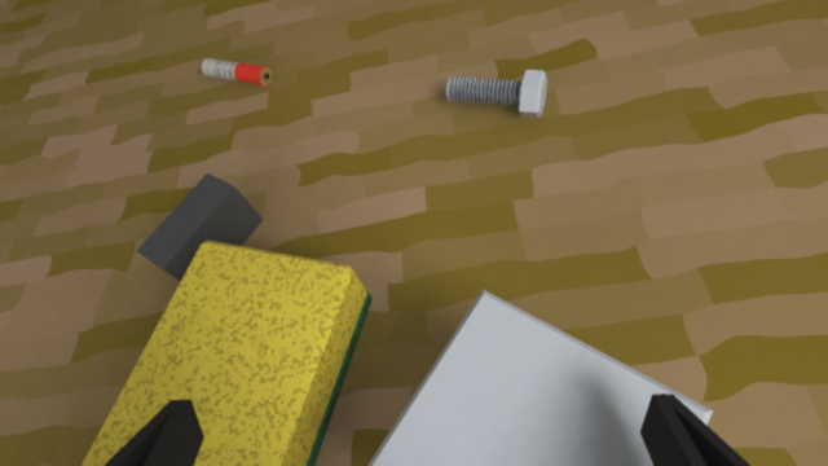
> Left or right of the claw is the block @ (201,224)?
left
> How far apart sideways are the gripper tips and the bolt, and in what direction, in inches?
1.5 right
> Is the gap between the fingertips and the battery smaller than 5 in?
no
